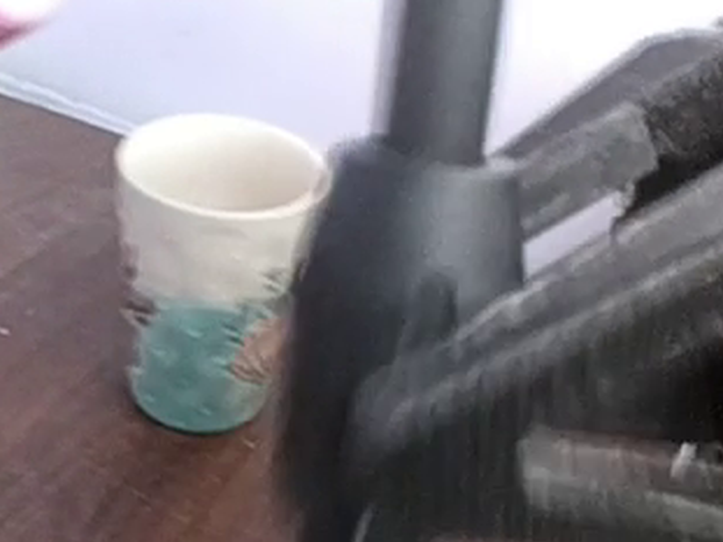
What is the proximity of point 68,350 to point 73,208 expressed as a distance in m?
0.156

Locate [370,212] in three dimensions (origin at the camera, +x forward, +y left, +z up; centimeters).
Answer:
(7.5, -0.1, 0.6)

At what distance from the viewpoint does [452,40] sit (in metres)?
0.072

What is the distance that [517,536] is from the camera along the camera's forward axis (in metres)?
0.072

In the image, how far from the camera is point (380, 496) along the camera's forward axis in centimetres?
7.1

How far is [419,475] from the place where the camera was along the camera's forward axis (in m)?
0.069

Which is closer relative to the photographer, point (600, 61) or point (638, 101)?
point (638, 101)

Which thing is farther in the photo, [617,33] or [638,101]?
[617,33]

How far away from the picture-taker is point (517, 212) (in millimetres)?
79

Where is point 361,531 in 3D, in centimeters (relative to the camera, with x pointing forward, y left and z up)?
(7.9, 0.0, -2.7)

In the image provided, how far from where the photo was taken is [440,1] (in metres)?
0.071

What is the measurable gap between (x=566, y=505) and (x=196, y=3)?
0.636m

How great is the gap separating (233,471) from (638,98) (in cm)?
31.2

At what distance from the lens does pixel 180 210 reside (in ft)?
1.000

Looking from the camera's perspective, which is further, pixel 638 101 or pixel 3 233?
pixel 3 233

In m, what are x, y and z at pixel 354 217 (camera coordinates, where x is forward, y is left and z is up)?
(0.075, 0.001, 0.005)

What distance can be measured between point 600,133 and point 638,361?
45 millimetres

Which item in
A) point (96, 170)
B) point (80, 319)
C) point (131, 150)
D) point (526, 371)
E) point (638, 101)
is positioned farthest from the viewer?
point (96, 170)

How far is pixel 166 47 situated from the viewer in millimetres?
665

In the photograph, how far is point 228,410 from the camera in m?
0.384

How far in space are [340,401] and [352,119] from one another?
57.1cm

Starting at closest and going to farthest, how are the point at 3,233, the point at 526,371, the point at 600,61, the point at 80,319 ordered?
the point at 526,371
the point at 80,319
the point at 3,233
the point at 600,61

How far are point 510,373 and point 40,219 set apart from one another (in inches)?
19.97
